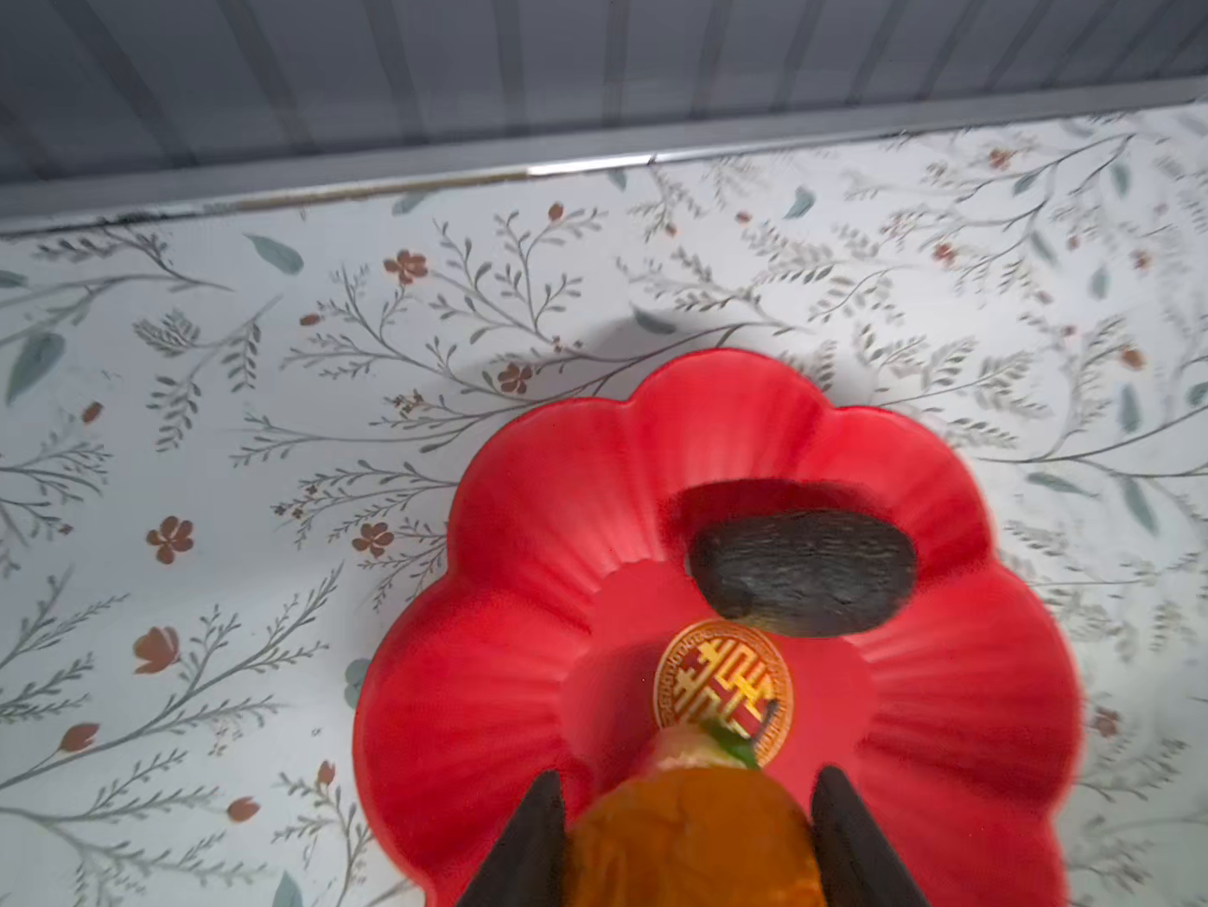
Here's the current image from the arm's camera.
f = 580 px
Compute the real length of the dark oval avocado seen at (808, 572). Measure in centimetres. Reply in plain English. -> Measured along its longest side, the dark oval avocado seen at (808, 572) is about 8.8 centimetres.
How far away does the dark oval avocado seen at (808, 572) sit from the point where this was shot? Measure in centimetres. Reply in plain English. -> From the viewpoint of this photo, the dark oval avocado seen at (808, 572) is 22.0 centimetres away.
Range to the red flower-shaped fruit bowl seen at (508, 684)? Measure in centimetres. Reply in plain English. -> The red flower-shaped fruit bowl seen at (508, 684) lies at roughly 21.9 centimetres from the camera.
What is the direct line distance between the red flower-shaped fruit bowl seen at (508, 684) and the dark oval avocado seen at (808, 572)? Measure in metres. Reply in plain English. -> The red flower-shaped fruit bowl seen at (508, 684) and the dark oval avocado seen at (808, 572) are 0.119 metres apart.
